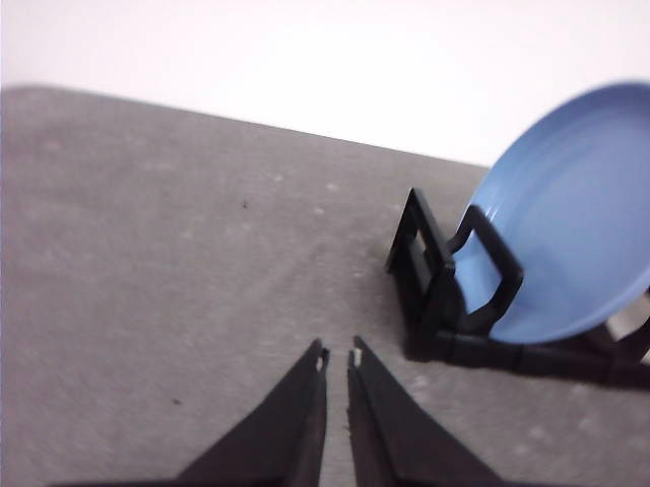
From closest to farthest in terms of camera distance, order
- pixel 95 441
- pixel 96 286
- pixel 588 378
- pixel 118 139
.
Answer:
pixel 95 441 < pixel 96 286 < pixel 588 378 < pixel 118 139

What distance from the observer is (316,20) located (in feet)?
2.104

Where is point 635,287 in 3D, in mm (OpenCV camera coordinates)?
(157, 24, 246)

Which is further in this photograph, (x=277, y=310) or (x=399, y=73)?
(x=399, y=73)

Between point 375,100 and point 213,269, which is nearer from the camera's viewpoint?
point 213,269

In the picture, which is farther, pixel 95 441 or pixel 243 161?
pixel 243 161

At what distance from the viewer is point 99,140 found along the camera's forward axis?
0.525 metres

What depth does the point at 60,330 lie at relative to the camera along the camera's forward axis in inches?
10.88

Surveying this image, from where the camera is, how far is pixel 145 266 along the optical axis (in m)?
0.346

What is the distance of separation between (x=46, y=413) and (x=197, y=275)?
0.459ft

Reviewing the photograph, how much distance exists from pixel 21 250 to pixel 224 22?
441 millimetres

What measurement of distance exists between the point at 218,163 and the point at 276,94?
0.666ft

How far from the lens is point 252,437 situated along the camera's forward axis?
0.078 m

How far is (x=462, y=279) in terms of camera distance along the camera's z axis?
0.386 meters

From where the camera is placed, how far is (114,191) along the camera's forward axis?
43.2 cm

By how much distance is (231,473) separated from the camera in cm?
6.9

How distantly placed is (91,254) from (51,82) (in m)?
0.465

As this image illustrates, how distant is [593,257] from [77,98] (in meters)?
0.650

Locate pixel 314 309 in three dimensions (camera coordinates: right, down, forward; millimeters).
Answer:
(-18, 50, 344)

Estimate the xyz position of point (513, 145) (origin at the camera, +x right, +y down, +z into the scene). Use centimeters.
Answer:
(15.5, -8.7, 41.1)

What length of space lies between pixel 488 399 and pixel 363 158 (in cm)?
43.3

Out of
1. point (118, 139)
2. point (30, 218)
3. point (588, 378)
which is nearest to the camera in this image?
point (588, 378)

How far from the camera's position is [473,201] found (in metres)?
0.422
